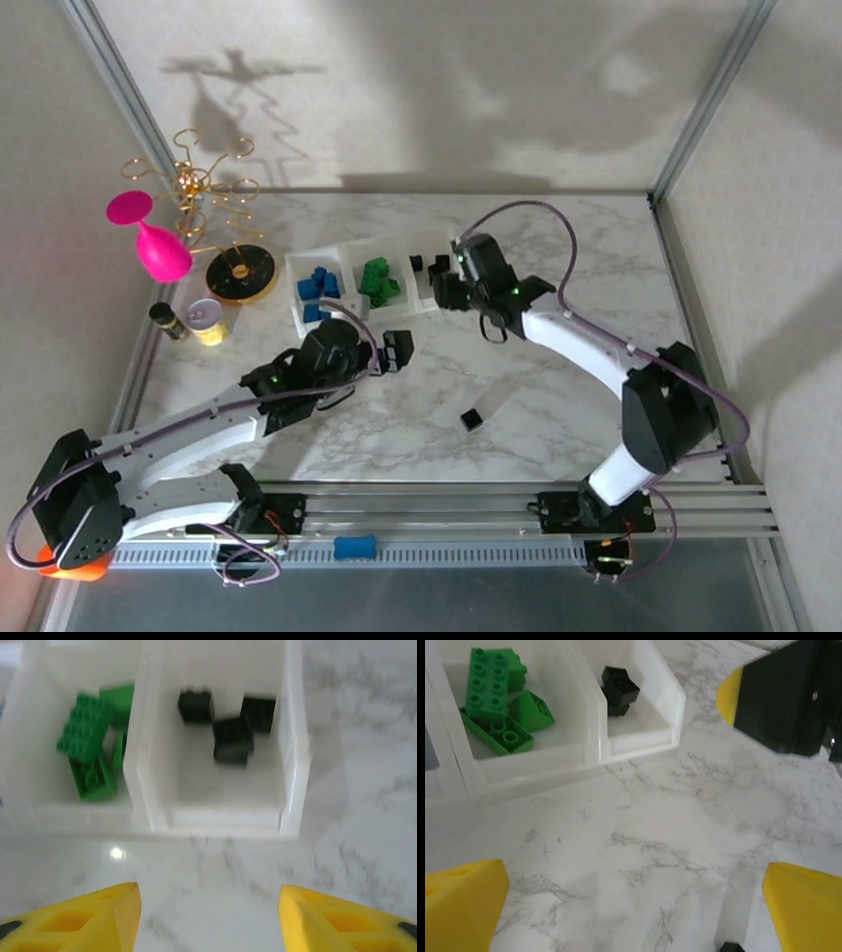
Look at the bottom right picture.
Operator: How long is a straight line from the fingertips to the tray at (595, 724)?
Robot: 18.1 cm.
